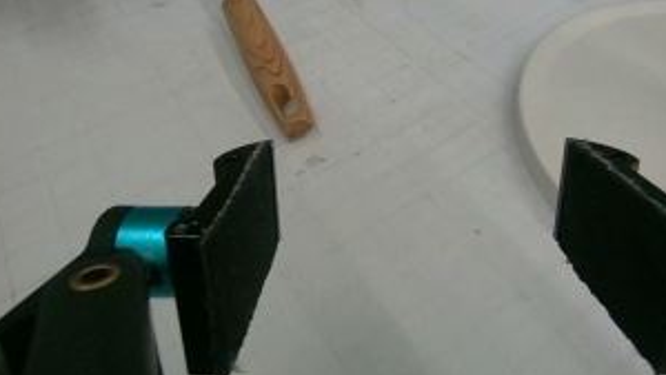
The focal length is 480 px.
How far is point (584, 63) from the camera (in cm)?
25.5
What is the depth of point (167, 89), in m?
0.272
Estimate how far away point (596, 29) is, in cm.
27.4
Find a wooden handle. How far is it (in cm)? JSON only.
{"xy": [269, 65], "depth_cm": 25.4}
